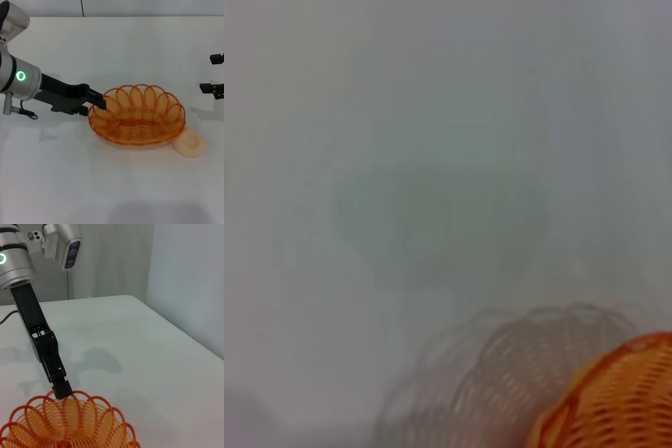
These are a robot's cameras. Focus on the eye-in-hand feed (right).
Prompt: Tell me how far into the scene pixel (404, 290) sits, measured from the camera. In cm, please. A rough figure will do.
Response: I'd say 24 cm.

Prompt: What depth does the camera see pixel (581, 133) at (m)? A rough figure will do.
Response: Somewhere near 0.34 m.

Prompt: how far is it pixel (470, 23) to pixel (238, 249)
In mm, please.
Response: Around 172 mm.

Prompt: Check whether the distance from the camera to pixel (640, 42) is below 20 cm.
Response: No

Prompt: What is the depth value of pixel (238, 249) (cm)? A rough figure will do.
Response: Looks like 21 cm.

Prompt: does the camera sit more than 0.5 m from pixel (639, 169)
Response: No

